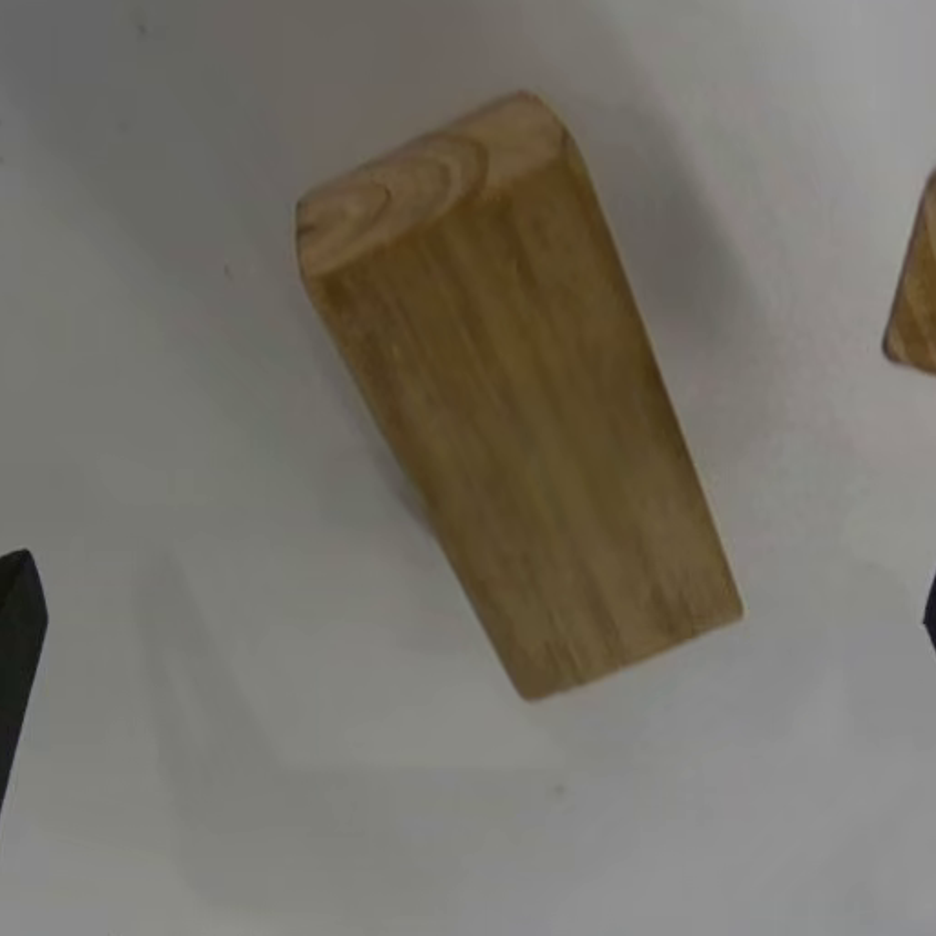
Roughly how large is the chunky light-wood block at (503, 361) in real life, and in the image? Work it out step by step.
Physical size ≈ 6.4 cm
Opposite edges: (409, 143), (632, 661)
Apparent size = √((632 − 409)² + (661 − 143)²) = 564 px
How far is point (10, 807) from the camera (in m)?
0.19
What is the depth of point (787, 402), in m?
0.16
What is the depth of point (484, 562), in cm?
13.2
